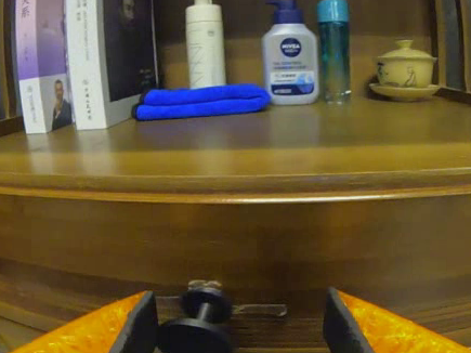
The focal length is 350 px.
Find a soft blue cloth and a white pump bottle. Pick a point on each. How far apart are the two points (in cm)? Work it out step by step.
Soft blue cloth: pixel (232, 99), depth ≈ 34.5 cm
White pump bottle: pixel (203, 12), depth ≈ 37.4 cm
Gap across the image ≈ 13.0 cm
Depth gap = 37.4 - 34.5 = 2.9 cm
Distance = √(gap across the image² + depth gap²) = √(13.0² + 2.9²) = 13.3 cm
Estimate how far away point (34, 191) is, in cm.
17.5
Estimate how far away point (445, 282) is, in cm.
15.5
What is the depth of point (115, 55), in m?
0.332
